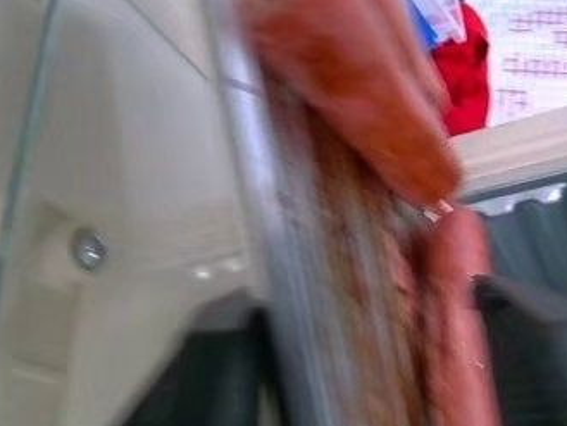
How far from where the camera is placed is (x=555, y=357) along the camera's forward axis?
0.07 metres

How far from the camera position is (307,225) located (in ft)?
0.35

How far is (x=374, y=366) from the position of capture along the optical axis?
124 millimetres

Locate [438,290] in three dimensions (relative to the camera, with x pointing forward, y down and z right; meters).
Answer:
(0.161, 0.019, 0.037)

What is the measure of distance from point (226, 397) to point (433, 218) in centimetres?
11.2

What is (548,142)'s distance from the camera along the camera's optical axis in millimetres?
259

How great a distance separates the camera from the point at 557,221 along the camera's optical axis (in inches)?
10.96

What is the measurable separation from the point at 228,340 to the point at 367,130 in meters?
0.05

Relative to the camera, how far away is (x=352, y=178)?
0.441 feet

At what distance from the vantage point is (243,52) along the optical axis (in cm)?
9.5

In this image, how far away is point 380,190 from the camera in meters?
0.15

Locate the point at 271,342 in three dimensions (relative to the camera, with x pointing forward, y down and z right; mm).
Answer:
(85, 16, -1)

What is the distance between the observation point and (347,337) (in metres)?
0.12

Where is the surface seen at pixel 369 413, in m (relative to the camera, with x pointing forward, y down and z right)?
(0.116, 0.035, 0.015)

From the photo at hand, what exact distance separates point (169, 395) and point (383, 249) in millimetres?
80

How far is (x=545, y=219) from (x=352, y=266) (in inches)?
7.13

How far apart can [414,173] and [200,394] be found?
7.8cm

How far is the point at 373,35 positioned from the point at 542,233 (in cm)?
20.7
